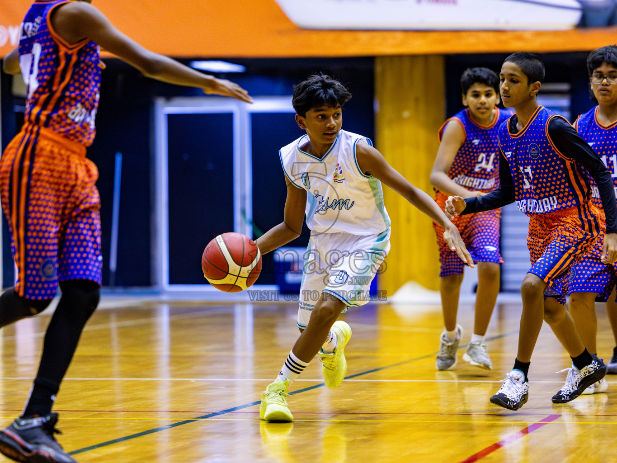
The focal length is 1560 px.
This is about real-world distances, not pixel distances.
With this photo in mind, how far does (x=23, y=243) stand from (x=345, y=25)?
46.9 feet

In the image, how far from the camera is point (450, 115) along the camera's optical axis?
22161mm

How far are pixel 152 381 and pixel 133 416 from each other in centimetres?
208

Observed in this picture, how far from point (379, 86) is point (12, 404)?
556 inches

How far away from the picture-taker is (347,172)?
7.33 metres

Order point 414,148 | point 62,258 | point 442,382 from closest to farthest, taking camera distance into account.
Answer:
point 62,258, point 442,382, point 414,148

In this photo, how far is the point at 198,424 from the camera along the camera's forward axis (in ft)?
22.4

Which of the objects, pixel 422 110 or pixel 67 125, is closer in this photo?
pixel 67 125

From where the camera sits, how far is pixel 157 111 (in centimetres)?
2450

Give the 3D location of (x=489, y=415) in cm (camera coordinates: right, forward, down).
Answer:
(82, 705, 83)

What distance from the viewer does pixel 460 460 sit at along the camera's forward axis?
17.6 feet

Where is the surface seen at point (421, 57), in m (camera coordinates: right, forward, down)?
(1.54, 21.18, -2.37)

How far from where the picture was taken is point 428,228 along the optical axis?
2157 centimetres

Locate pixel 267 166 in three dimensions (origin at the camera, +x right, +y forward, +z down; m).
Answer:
(-0.62, 23.91, -1.00)

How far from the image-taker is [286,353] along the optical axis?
11.5 metres

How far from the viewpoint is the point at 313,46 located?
19219 millimetres

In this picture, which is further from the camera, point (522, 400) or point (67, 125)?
point (522, 400)

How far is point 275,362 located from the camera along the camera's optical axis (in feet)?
35.0

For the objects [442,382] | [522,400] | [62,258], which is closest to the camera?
[62,258]

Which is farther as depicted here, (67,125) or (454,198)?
(454,198)

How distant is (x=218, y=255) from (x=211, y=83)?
2.45m

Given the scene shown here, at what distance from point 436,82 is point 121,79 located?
5604 mm

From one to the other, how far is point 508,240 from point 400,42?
433 cm
